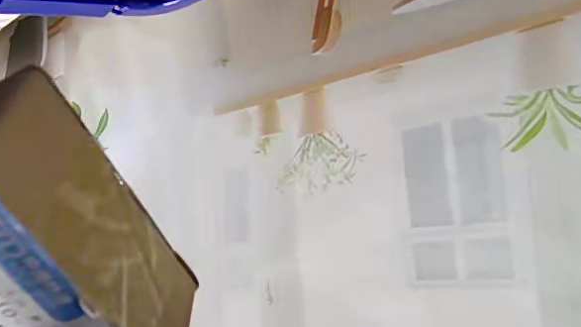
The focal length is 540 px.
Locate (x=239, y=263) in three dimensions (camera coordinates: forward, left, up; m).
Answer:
(0.645, 0.062, -0.119)

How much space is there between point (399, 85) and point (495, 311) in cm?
22.5

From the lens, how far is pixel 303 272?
1.984 feet

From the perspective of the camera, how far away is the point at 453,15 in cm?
56.4

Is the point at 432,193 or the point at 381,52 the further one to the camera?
the point at 381,52

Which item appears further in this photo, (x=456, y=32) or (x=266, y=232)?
(x=266, y=232)

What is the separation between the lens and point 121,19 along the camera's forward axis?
0.702 metres

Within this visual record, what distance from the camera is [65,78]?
73.5 centimetres

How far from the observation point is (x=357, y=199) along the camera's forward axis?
1.917 feet

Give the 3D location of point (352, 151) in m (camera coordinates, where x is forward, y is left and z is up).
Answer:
(0.593, -0.059, 0.011)

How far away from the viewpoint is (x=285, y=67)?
651 mm

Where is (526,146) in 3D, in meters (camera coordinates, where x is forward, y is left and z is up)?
(0.516, -0.190, 0.012)

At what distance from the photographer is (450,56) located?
1.832 ft

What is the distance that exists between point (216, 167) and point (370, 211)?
20.4 centimetres

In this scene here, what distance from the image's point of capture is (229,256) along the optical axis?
0.655 m

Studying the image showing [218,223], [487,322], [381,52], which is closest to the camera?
[487,322]

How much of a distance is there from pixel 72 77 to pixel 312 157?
36.2cm

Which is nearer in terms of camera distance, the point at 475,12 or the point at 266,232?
the point at 475,12

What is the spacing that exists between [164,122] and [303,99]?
195 mm

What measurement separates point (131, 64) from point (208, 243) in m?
0.260

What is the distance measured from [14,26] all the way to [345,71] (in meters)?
0.558

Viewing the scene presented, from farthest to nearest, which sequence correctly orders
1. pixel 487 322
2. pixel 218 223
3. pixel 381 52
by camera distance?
1. pixel 218 223
2. pixel 381 52
3. pixel 487 322

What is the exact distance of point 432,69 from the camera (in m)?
0.564
